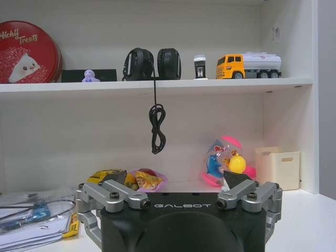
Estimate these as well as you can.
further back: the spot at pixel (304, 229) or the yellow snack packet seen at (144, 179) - the yellow snack packet seen at (144, 179)
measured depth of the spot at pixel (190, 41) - 747 millimeters
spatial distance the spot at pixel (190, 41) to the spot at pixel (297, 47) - 343 millimeters
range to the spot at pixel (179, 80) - 513 millimeters
